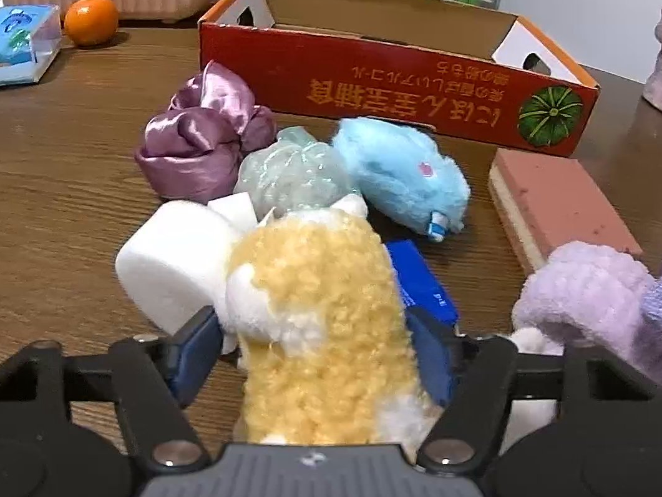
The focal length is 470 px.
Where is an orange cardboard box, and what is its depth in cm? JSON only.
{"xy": [322, 50], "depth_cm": 32.9}
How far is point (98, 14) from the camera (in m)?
0.443
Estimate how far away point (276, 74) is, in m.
0.344
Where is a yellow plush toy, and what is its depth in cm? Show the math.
Pixel: (312, 304)
Endpoints: (243, 358), (404, 323)
Span in the image = sqrt((404 - 243)^2 + (358 - 323)^2) = 165 px
Physical span: about 4.6 cm
Distance from the camera = focal length * physical span / span in the image = 470 * 4.6 / 165 = 13.1 cm
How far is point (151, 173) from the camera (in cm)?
24.3
